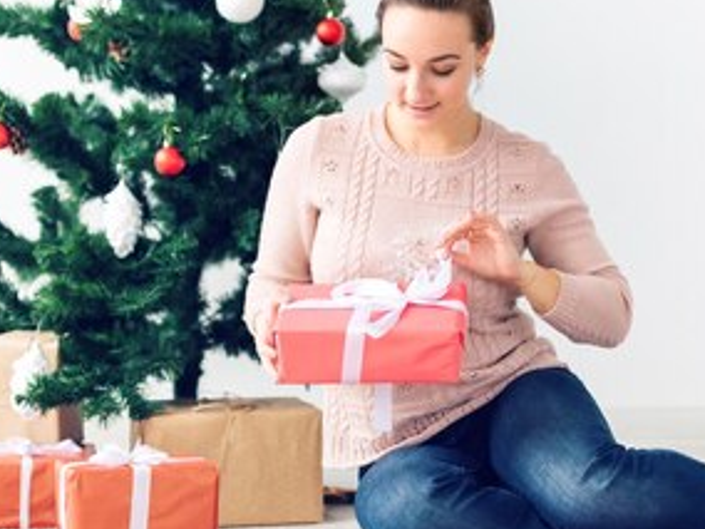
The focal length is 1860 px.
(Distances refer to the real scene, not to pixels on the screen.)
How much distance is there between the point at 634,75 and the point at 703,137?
188 millimetres

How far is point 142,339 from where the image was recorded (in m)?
2.95

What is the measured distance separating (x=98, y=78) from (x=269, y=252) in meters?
0.55

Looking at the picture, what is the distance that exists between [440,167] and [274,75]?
50 cm

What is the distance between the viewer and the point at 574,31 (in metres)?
3.68

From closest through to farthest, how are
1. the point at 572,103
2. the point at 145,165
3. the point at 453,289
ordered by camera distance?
the point at 453,289, the point at 145,165, the point at 572,103

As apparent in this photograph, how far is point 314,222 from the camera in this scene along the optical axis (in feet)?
8.70

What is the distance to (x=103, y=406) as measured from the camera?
2.89 metres

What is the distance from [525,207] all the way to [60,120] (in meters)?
0.86

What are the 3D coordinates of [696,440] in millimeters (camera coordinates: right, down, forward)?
(684, 350, 3704)

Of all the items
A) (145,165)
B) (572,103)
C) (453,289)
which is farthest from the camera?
(572,103)

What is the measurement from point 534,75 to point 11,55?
103 centimetres

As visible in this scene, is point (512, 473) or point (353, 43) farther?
point (353, 43)

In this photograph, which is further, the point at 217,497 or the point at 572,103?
the point at 572,103

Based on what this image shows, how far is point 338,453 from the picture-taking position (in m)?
2.59

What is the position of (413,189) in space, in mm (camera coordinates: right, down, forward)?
(85, -104, 2595)

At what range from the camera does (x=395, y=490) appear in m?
2.42

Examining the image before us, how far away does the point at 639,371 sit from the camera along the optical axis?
371cm

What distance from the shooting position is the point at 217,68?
3.01m

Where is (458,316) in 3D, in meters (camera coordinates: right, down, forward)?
(0.14, 0.07, 2.38)

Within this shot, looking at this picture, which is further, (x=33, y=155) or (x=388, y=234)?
(x=33, y=155)

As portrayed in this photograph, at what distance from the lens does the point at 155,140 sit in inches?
115

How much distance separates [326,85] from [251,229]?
26 cm
